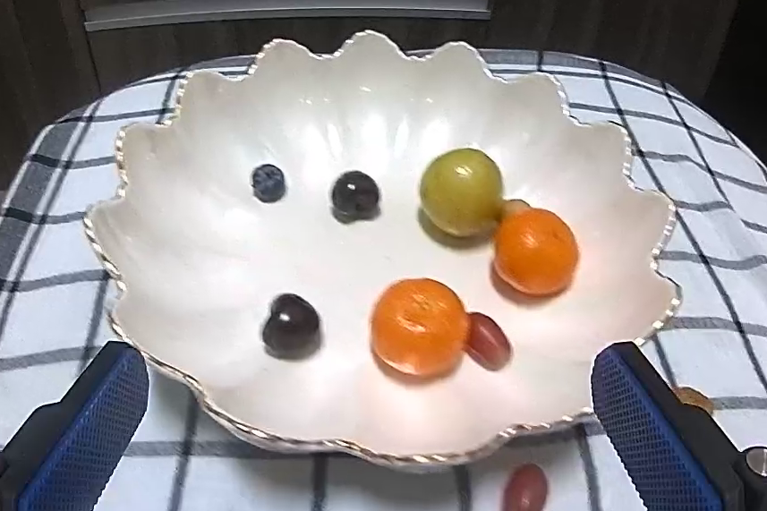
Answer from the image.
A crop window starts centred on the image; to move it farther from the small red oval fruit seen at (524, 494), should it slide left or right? left
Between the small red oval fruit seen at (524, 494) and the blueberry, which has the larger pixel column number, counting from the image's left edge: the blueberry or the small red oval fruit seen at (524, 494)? the small red oval fruit
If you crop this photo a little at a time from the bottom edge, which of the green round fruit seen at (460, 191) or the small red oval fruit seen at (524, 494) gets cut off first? the small red oval fruit
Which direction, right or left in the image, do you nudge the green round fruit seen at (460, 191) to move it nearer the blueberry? left
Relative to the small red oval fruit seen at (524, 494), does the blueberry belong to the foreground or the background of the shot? the background
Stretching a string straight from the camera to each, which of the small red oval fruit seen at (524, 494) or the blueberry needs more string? the blueberry
